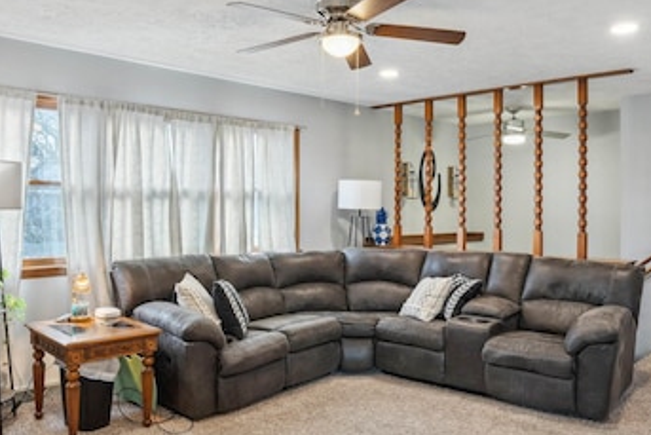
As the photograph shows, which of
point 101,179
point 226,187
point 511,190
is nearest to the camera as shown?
point 101,179

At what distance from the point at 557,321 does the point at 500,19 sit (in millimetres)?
2372

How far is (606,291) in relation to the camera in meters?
4.64

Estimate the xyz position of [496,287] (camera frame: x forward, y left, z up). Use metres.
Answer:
(5.15, -1.44, -0.59)

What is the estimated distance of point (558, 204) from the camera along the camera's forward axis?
8476 millimetres

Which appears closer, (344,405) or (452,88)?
(344,405)

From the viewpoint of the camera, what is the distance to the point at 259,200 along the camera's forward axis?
19.4 ft

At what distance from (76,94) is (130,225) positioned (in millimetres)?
1109

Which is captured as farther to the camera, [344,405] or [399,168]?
[399,168]

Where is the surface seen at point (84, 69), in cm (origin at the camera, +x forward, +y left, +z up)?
(464, 190, 117)

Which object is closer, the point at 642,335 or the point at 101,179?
the point at 101,179

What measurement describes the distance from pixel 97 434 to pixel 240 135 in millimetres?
2981

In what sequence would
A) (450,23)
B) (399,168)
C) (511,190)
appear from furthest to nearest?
1. (511,190)
2. (399,168)
3. (450,23)

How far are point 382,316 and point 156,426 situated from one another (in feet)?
7.03

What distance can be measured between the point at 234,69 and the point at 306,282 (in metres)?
2.03

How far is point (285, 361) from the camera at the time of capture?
448 cm

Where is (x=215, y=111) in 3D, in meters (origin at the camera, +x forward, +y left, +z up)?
(5.57, 1.03, 1.00)

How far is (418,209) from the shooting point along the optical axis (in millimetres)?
8170

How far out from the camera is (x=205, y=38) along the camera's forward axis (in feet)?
13.6

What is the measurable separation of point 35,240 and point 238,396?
1.92 metres

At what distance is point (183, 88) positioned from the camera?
5292mm

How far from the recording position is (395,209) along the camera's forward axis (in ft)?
22.6

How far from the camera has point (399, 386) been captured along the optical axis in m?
4.70
